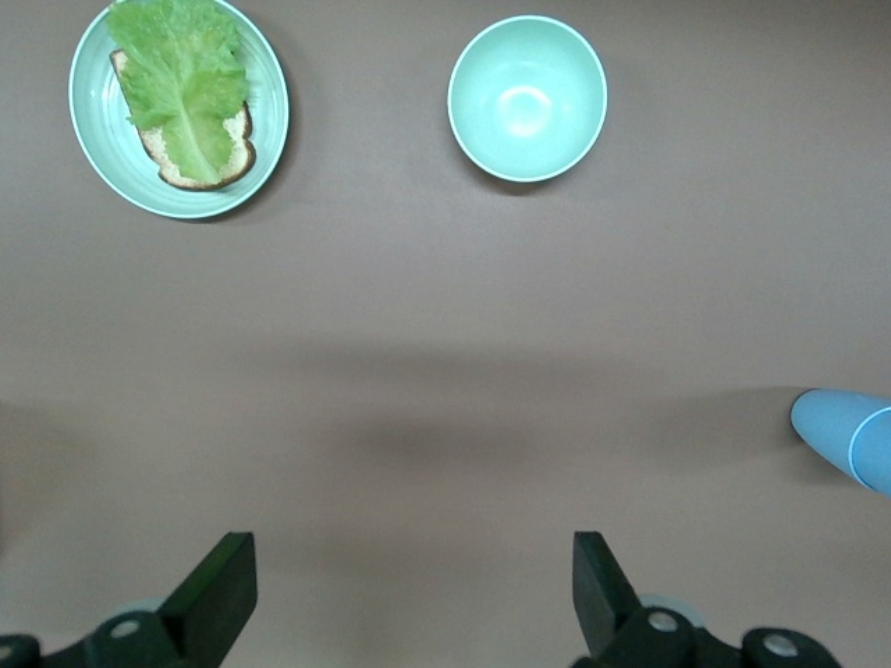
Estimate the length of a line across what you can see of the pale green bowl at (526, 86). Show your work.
True span ~ 13.4 cm
Opposite edges: (448, 98), (606, 98)
Span in the image = 606 - 448 = 158 px
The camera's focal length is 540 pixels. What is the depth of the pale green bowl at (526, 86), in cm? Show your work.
Depth = focal length * true span / span in the image = 540 * 13.4 / 158 = 45.8 cm
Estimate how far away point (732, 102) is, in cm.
50.3
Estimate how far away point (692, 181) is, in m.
0.516
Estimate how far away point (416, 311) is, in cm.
54.1
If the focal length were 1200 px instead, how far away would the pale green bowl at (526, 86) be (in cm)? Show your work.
Depth = focal length * true span / span in the image = 1200 * 13.4 / 158 = 101.8 cm
